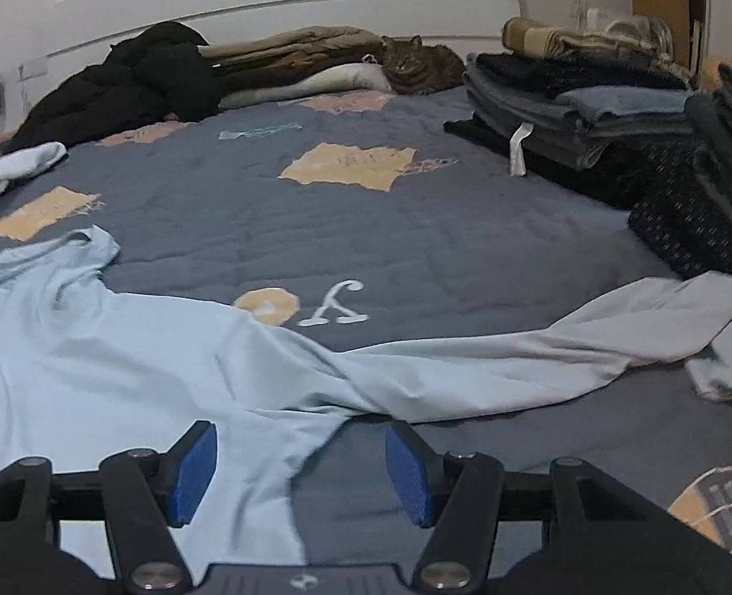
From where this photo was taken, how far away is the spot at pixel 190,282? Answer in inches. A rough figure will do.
Around 18 inches.
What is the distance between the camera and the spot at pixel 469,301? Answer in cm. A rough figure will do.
Estimated at 40 centimetres.
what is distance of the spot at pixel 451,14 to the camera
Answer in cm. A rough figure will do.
151 centimetres or so.
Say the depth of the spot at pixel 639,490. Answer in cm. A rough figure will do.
Somewhere near 23 centimetres.
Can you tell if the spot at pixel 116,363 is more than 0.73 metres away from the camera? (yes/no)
No.
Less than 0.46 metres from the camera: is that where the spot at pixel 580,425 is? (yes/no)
Yes.
